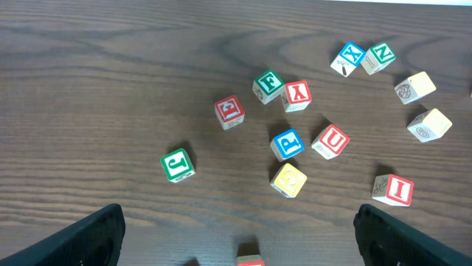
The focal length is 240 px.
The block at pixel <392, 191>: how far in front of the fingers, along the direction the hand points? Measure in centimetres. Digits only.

15.4

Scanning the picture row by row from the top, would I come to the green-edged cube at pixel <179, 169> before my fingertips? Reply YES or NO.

YES

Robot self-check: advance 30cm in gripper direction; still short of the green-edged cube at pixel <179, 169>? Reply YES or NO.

NO

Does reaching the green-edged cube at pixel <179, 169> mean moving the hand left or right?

left

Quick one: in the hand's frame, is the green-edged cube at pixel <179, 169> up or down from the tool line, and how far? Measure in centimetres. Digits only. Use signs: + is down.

9.0

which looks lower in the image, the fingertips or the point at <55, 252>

the point at <55, 252>

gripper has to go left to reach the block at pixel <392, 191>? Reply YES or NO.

NO

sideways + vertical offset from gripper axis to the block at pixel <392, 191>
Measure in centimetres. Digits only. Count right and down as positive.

(18.6, 11.6)

